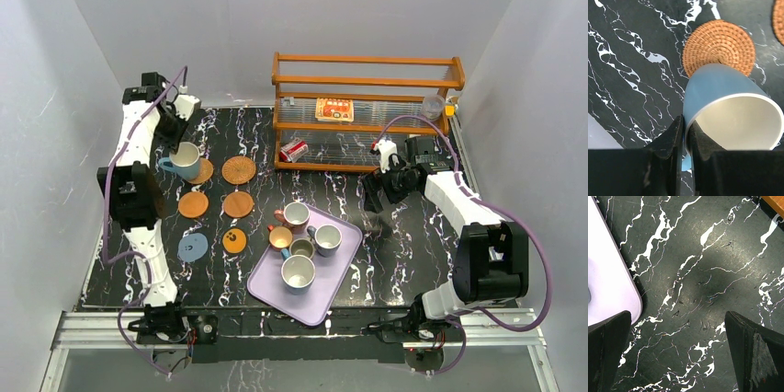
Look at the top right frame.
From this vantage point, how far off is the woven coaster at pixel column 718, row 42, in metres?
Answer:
The camera is 0.209 metres from the woven coaster at pixel column 718, row 42.
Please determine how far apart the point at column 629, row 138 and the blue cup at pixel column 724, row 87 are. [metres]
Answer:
Estimated: 0.267 metres.
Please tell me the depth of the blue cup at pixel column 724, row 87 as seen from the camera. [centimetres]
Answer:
Approximately 12.0 centimetres.
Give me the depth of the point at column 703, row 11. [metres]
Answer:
0.198 metres, roughly.
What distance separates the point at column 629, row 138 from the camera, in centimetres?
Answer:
Depth: 32.6 centimetres.
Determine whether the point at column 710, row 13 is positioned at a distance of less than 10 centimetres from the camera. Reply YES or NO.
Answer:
NO.
